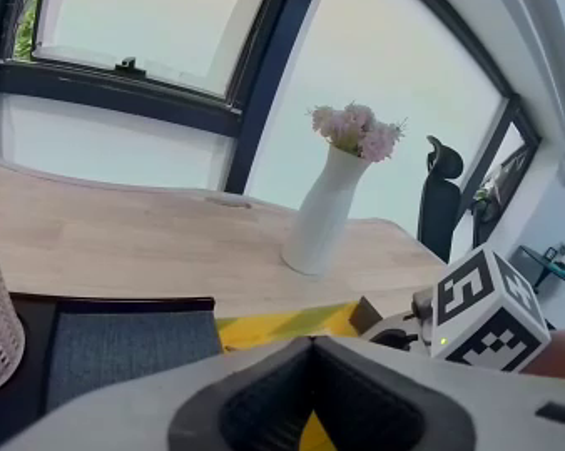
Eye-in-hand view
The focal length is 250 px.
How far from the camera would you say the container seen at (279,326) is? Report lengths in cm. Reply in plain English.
About 32.0 cm from the camera.
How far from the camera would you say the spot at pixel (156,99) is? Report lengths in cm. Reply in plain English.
About 73.0 cm from the camera.
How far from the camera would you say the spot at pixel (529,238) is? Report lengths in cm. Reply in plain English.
About 200.1 cm from the camera.
